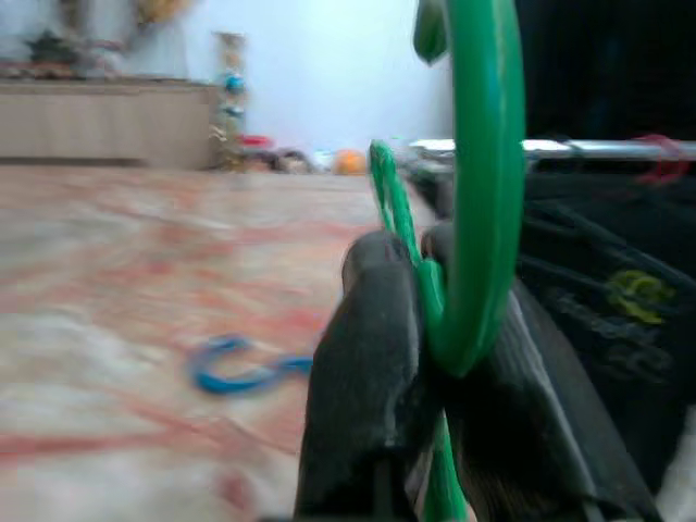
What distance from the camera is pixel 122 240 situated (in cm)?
47.2

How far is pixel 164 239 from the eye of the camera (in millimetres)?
479

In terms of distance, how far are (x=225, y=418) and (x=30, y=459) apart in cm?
8.6

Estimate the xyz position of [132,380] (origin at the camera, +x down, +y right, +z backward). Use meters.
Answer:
(0.075, -0.127, -0.251)

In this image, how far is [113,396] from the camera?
0.237 meters

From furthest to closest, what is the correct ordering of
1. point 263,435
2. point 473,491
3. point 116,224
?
point 116,224, point 263,435, point 473,491

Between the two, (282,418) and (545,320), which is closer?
(545,320)

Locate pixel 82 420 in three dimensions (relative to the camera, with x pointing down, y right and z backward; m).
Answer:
(0.087, -0.138, -0.221)

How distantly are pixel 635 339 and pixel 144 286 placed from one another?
0.665 metres

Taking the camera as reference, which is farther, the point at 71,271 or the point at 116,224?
the point at 116,224

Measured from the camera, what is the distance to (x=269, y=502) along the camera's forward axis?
0.589 ft

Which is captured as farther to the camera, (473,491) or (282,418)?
(282,418)

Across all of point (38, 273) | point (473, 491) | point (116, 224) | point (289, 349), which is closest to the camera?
point (473, 491)

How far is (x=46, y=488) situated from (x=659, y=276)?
70.6 centimetres

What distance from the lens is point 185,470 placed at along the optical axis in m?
0.194

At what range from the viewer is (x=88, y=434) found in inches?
8.33

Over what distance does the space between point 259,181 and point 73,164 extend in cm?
54.1

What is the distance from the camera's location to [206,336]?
0.969 ft

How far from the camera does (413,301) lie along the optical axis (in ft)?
0.213

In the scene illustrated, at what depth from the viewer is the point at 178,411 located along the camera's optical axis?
8.98 inches

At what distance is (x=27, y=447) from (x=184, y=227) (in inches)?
13.53

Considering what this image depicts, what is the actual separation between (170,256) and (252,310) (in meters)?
0.153

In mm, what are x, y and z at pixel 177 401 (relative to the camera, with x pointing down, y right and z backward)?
(82, -94, -235)
